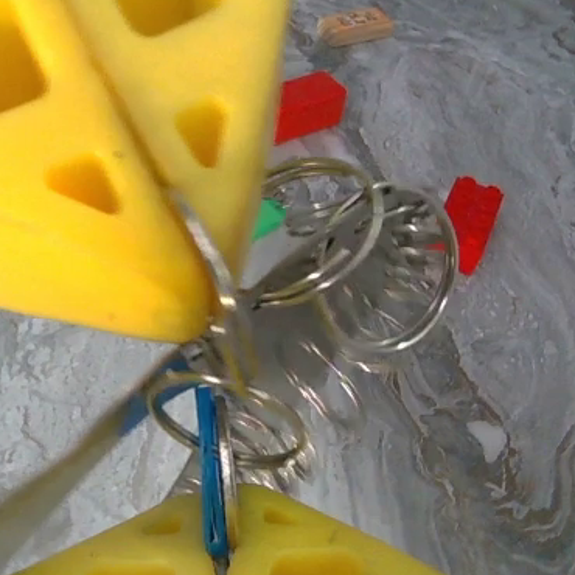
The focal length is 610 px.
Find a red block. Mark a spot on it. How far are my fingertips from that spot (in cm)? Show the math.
Where the fingertips would meet: at (220, 524), depth: about 9.3 cm
Red block: at (313, 100), depth: about 42.4 cm
Ahead = object depth - fingertip depth = 42.4 - 9.3 = 33.1 cm
Right of the fingertips: about 6.9 cm
Down from the fingertips: about -17.1 cm
Total distance = sqrt(ahead^2 + right^2 + down^2) = sqrt(33.1^2 + 6.9^2 + (-17.1)^2) = 37.9 cm
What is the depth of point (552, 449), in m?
0.298
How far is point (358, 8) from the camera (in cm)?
57.3
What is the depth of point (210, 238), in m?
0.055
